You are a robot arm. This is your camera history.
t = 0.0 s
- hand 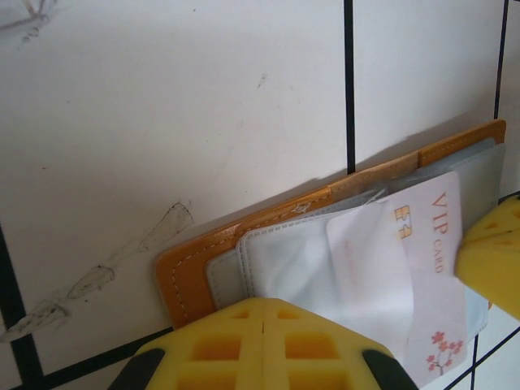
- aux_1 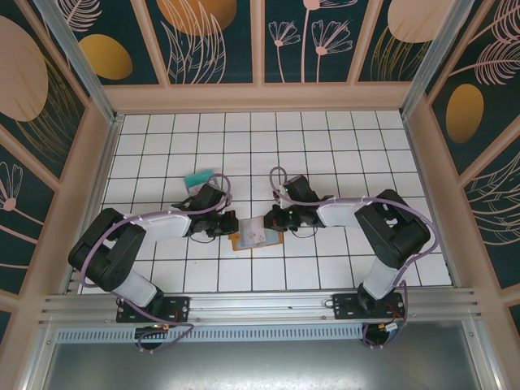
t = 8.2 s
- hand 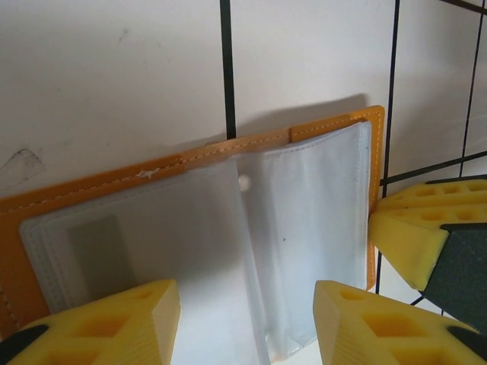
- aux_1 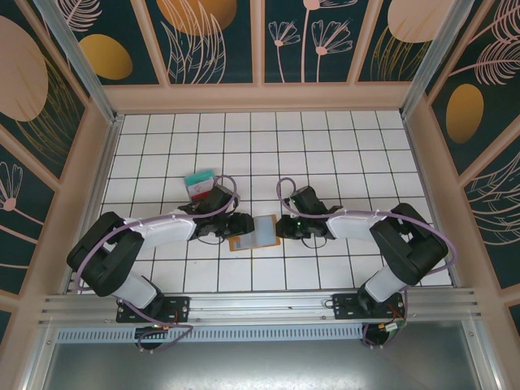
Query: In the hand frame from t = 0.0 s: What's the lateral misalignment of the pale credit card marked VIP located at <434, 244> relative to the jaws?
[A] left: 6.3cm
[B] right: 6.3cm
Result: B
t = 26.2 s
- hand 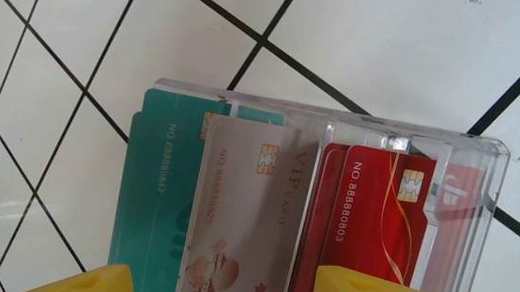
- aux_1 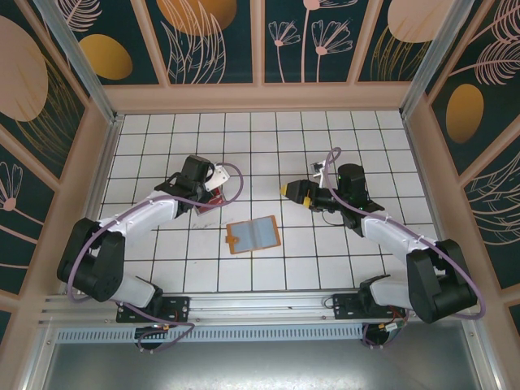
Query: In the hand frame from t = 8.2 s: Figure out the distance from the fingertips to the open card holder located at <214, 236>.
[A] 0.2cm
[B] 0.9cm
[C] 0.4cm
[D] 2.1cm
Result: D
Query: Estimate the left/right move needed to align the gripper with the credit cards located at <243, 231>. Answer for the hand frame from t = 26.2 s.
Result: Right: 0.7cm.
